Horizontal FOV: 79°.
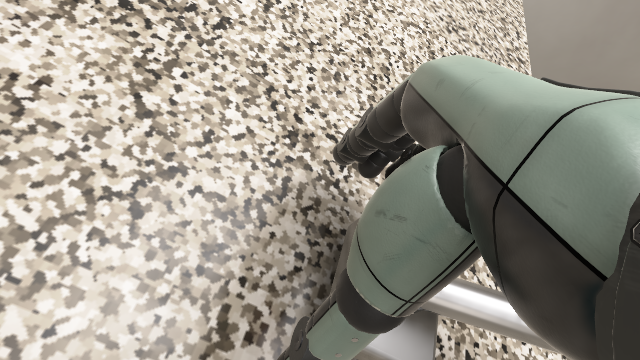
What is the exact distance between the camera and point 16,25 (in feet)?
0.654

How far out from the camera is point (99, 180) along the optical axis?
0.183 m

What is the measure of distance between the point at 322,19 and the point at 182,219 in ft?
0.727

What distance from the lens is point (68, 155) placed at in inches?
7.16

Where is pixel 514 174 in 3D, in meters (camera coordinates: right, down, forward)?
(0.034, -0.001, 0.067)

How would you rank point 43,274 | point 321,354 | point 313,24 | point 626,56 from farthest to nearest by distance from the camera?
1. point 626,56
2. point 313,24
3. point 43,274
4. point 321,354

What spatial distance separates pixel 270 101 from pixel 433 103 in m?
0.168

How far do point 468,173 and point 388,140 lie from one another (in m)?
0.092

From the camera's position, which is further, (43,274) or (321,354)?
(43,274)

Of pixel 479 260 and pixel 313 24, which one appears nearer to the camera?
pixel 479 260

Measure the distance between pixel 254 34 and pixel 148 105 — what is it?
0.105m

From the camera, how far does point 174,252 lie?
0.605ft

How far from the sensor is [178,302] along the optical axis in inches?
6.89

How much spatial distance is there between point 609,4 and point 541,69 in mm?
269

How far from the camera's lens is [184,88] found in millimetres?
231

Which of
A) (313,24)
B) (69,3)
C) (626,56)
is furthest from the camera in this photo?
(626,56)

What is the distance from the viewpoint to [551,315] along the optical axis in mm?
61

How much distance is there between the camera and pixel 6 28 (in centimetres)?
19.6

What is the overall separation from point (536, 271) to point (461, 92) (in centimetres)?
5.1

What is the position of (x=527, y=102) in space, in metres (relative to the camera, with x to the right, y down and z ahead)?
(0.040, -0.015, 0.075)

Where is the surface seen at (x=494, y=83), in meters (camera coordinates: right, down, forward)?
(0.041, -0.023, 0.092)

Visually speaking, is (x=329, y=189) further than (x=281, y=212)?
Yes

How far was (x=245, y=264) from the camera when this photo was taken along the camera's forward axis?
7.81 inches
